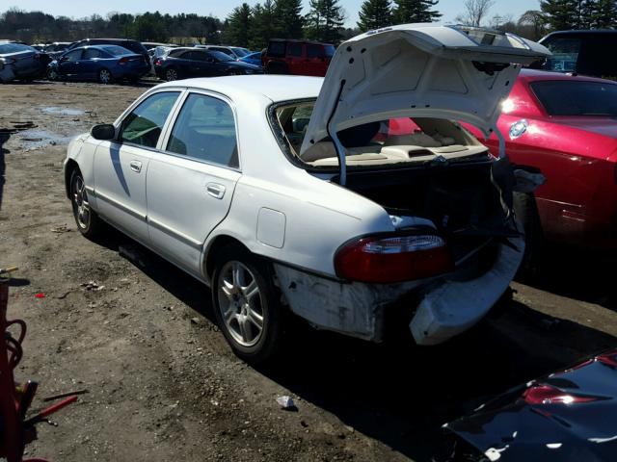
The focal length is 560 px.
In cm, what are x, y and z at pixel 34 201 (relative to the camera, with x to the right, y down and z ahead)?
(-316, -34, 647)

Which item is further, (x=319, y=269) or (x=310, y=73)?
(x=310, y=73)

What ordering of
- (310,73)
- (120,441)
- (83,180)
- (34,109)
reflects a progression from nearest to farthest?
(120,441) < (83,180) < (34,109) < (310,73)

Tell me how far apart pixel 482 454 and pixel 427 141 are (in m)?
2.50

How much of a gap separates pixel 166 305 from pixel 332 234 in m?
1.88

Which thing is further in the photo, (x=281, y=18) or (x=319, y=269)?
(x=281, y=18)

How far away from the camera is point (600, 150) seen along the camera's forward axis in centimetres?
414

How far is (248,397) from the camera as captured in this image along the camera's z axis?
3.05m

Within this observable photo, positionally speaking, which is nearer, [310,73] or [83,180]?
[83,180]

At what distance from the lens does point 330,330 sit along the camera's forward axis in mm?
2861

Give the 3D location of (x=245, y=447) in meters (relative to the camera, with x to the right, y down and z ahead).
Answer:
(-0.30, 1.03, 2.68)

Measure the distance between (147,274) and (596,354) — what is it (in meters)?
3.41

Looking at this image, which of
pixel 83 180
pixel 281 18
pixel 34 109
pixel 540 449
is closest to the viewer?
pixel 540 449

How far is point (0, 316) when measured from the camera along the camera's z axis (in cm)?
193

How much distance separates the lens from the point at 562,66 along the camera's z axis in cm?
938

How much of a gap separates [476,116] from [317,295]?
1.69 metres

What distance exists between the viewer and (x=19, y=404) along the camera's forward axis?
2166 millimetres

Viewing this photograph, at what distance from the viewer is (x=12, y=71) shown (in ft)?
68.8

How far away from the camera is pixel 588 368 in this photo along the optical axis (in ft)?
7.11

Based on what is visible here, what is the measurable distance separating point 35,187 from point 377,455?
19.8 ft

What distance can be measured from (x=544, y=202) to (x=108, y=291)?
3.46 m

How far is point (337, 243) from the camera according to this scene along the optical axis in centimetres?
267

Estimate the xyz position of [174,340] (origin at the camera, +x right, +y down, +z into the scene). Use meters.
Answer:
(-0.87, 0.70, 3.61)
